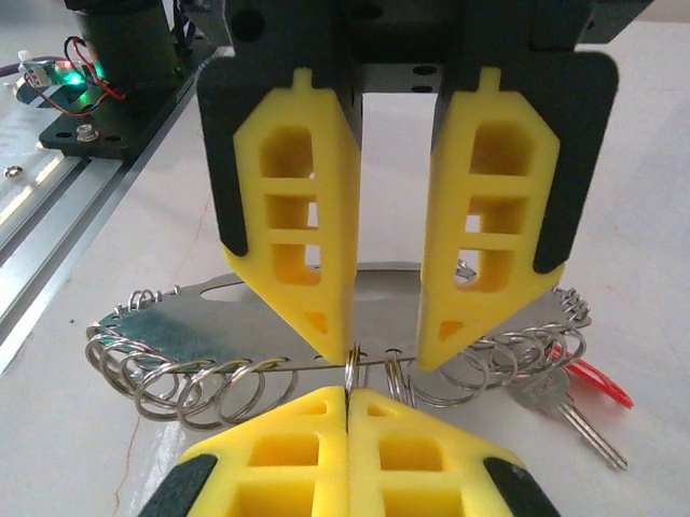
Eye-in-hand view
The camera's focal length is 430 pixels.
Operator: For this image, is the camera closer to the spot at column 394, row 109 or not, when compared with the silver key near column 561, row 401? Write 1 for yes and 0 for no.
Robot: 0
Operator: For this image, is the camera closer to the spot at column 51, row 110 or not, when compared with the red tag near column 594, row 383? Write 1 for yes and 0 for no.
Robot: 0
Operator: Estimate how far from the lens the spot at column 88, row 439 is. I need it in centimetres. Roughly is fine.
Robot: 16 cm
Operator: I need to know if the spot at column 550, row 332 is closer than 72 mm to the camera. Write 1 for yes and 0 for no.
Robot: 0
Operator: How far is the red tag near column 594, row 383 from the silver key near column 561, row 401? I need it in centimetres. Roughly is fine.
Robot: 2 cm
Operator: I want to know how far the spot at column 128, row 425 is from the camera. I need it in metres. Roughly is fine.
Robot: 0.17 m
